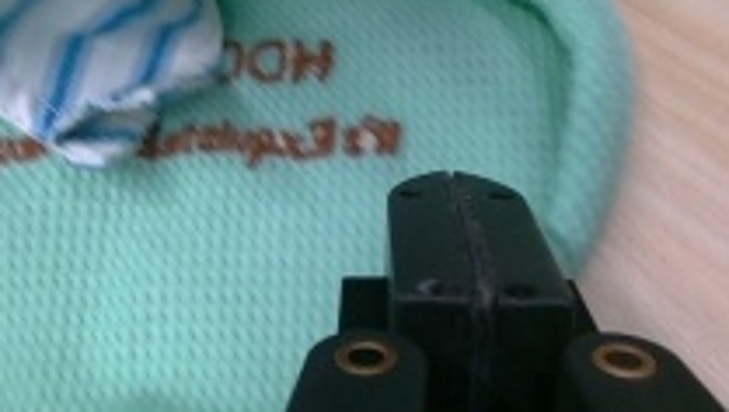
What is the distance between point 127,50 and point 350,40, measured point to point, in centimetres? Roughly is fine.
roughly 4cm

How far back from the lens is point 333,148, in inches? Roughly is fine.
roughly 5in

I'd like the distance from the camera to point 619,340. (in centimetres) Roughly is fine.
roughly 7cm

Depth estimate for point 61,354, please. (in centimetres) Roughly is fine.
roughly 13cm

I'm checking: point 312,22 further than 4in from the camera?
yes

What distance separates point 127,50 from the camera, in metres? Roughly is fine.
roughly 0.13m

